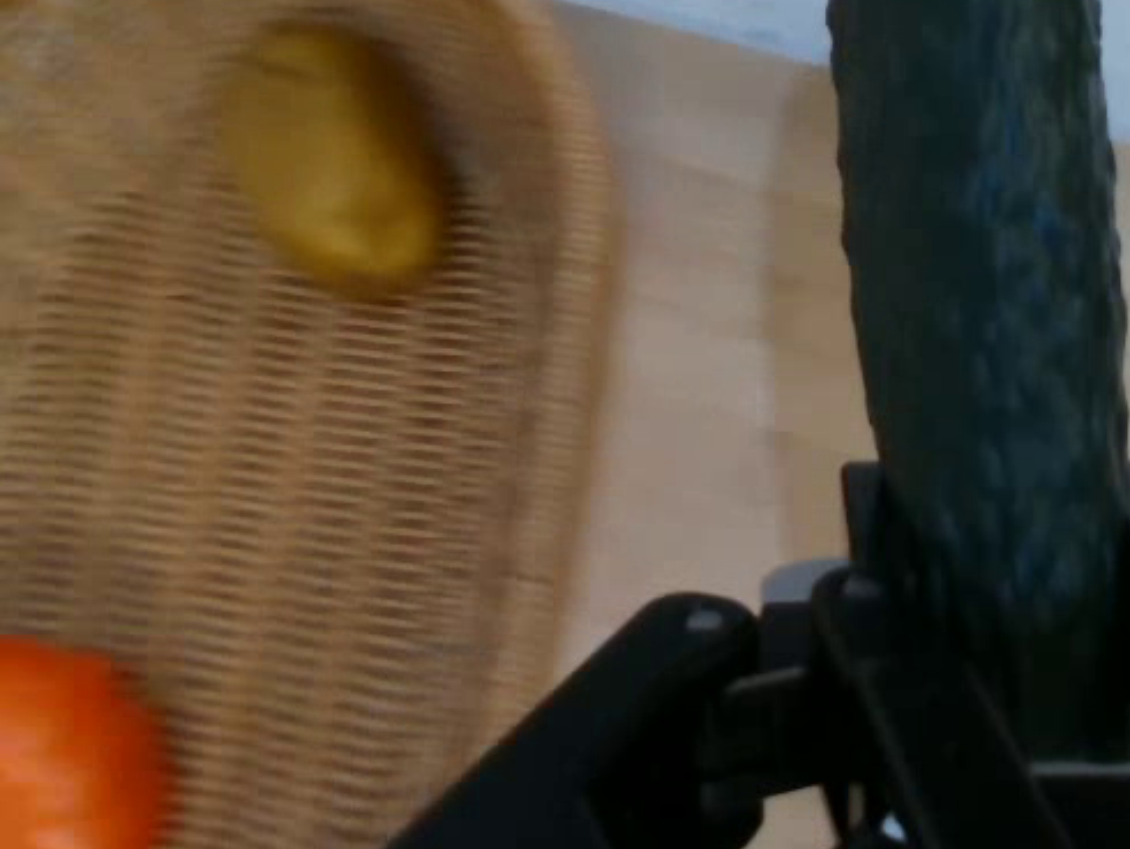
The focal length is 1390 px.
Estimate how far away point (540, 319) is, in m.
0.43
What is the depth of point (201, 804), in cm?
40.4
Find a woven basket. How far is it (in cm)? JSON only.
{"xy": [496, 508], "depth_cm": 41.7}
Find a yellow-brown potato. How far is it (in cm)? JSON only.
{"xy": [337, 178], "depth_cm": 40.4}
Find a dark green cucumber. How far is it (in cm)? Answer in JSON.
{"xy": [983, 280], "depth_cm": 14.4}
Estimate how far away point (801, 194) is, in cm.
43.6
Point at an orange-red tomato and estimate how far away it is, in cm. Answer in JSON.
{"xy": [70, 750], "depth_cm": 37.9}
